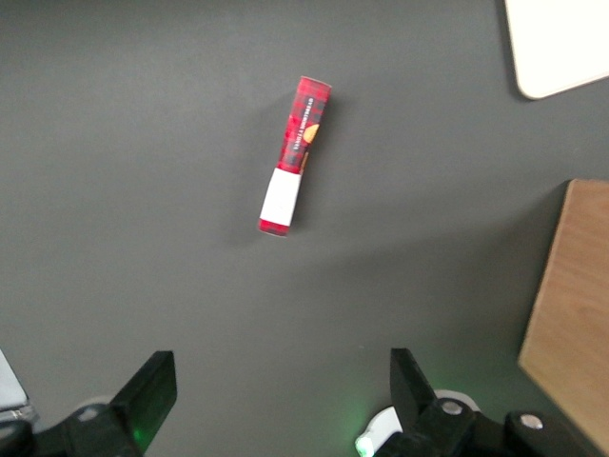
Figure out whether point x=412, y=387 or point x=207, y=185 is nearer the camera.
A: point x=412, y=387
B: point x=207, y=185
-> A: point x=412, y=387
Please determine how far apart point x=335, y=118 and point x=235, y=70 are.
A: 0.273 meters
B: 0.166 meters
C: 0.101 meters
-> B: 0.166 meters
how far point x=63, y=115 from point x=207, y=185
A: 0.239 meters
B: 0.115 meters
-> A: 0.239 meters
At what distance from the camera does point x=63, y=115 appear?
A: 0.561 meters
B: 0.291 meters
-> A: 0.561 meters
Estimate how far from the lens point x=335, y=118 is.
A: 0.872 meters
B: 0.376 meters
C: 0.573 meters
D: 0.247 meters
-> C: 0.573 meters
How far is point x=74, y=55 from me, looking through this camera?
A: 0.863 meters
B: 0.539 meters
-> B: 0.539 meters
What's the 3D distance point x=505, y=43 to point x=74, y=55?
A: 1.433 meters
B: 0.958 meters
C: 0.640 meters
-> C: 0.640 meters
What distance is point x=235, y=70 from the camera at?
A: 0.550 meters
B: 1.032 meters
C: 0.293 meters
-> A: 0.550 meters
